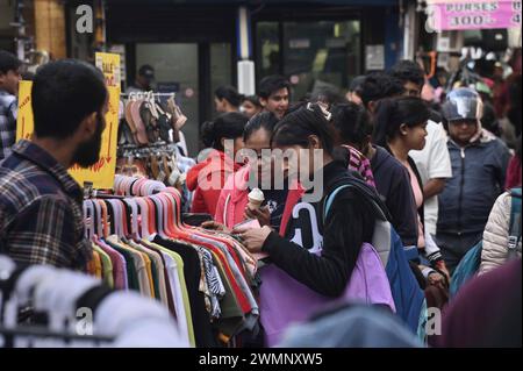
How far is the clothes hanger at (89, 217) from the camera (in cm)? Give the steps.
Edges: (88, 199), (90, 240)
Actual size ~ 17.0 cm
Apparent size = sqrt((90 - 88)**2 + (240 - 199)**2) = 41 px
Focal length ~ 1680 px
Depth = focal length * actual size / apparent size = 1680 * 17.0 / 41 = 696.6 cm
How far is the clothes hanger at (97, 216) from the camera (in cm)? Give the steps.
Edges: (99, 199), (98, 238)
Actual size ~ 16.4 cm
Apparent size = sqrt((99 - 98)**2 + (238 - 199)**2) = 39 px
Depth = focal length * actual size / apparent size = 1680 * 16.4 / 39 = 706.5 cm
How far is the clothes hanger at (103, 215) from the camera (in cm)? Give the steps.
Edges: (101, 199), (106, 237)
Actual size ~ 16.1 cm
Apparent size = sqrt((106 - 101)**2 + (237 - 199)**2) = 38 px
Depth = focal length * actual size / apparent size = 1680 * 16.1 / 38 = 711.8 cm
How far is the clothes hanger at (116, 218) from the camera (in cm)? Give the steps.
Edges: (113, 198), (122, 236)
Actual size ~ 16.2 cm
Apparent size = sqrt((122 - 113)**2 + (236 - 198)**2) = 39 px
Depth = focal length * actual size / apparent size = 1680 * 16.2 / 39 = 697.8 cm
